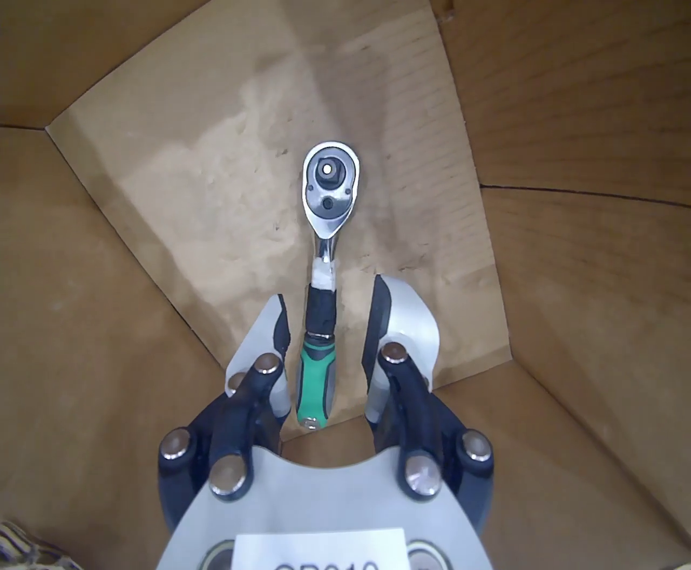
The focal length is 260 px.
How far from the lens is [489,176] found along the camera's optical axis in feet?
0.461

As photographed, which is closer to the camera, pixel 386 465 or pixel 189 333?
pixel 386 465

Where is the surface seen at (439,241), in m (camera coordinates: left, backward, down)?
(-0.066, -0.171, -0.030)

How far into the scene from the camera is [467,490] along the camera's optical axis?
61 millimetres

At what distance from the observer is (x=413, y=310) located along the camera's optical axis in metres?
0.100

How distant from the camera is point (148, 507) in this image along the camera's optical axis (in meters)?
0.112

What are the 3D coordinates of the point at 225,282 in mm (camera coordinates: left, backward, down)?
(77, -177, -3)

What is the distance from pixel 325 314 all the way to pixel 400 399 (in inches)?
3.72

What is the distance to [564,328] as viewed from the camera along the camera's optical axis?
0.438 feet

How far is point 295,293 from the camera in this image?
18.3cm

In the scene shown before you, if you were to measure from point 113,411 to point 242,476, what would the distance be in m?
0.102

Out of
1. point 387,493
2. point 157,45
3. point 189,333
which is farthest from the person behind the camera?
point 189,333

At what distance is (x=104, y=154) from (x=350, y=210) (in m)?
0.144

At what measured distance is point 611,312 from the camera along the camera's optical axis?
0.100 meters

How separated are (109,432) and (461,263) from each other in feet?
0.693

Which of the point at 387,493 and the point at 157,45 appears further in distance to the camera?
the point at 157,45

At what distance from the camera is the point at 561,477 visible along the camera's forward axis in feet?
0.452
